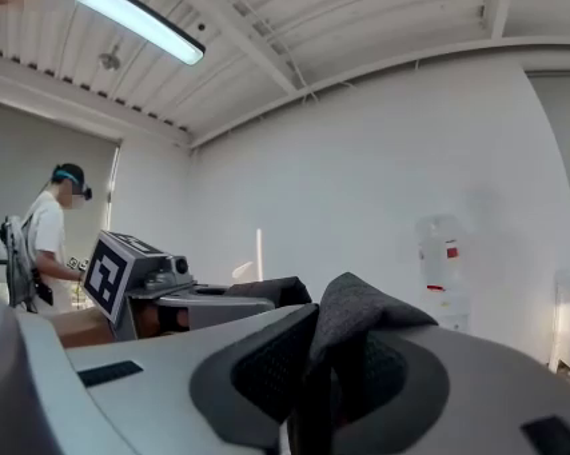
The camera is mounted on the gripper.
nearer item, the spot at pixel (326, 83) vs the spot at pixel (247, 122) - The spot at pixel (326, 83)
the spot at pixel (263, 144) depth value - 2.1m
Distance (the spot at pixel (423, 159), the spot at pixel (263, 144)) - 1.6m
